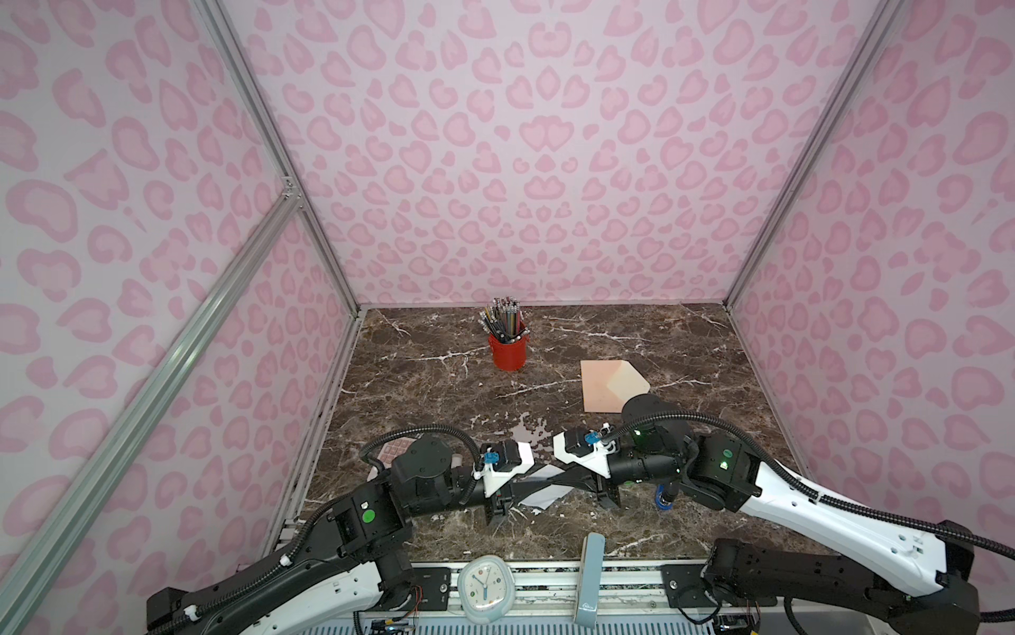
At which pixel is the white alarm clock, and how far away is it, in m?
(487, 584), 0.727 m
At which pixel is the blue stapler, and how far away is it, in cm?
(663, 505), 84.4 cm
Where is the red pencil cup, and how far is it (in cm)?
(506, 360), 108.6 cm
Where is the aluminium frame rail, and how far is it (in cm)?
(539, 589), 75.8 cm
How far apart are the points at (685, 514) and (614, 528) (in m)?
0.16
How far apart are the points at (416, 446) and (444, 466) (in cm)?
4.5
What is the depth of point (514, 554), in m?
0.79
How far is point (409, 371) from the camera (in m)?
1.08
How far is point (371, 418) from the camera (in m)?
0.99
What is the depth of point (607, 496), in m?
0.54
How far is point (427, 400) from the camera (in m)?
1.02
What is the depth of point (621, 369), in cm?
108.0
